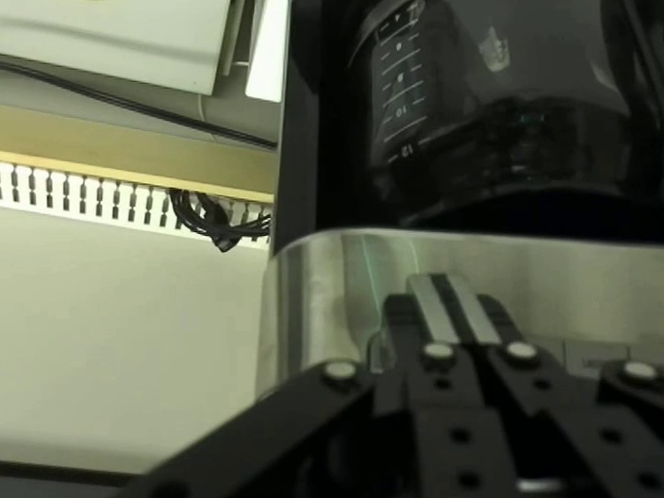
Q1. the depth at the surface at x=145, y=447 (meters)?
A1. Looks like 0.509 meters.

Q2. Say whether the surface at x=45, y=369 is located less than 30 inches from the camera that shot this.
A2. Yes

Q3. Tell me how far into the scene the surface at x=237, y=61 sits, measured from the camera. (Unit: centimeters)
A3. Roughly 63.4 centimeters.

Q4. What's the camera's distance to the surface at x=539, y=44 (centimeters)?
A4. 28.0 centimeters or so.

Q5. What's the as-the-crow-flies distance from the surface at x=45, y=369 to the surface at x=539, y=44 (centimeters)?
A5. They're about 42.0 centimeters apart.

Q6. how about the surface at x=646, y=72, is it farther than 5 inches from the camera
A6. Yes

